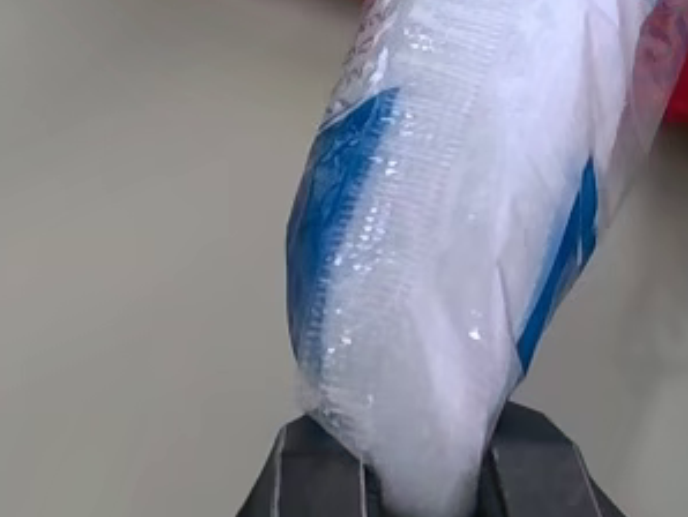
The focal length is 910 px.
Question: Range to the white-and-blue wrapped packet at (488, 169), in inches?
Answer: About 3.5 inches

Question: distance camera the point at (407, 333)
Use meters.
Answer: About 0.078 meters

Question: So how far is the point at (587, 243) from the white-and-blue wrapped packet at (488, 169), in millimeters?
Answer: About 18 millimeters

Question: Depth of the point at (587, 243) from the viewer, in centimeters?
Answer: About 9.9 centimeters

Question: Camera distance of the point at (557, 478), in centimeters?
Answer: About 7.2 centimeters

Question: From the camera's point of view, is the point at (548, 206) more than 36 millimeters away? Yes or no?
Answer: Yes

